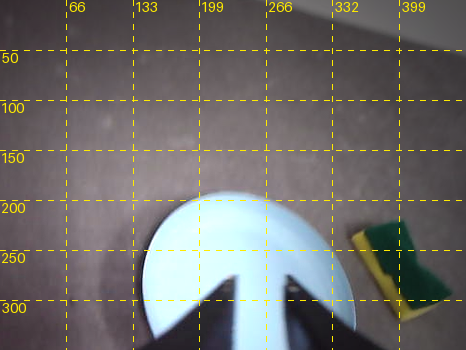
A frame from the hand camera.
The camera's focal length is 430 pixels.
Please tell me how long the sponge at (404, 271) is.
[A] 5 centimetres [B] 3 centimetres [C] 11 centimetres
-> C
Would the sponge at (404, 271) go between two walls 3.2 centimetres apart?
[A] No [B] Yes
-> A
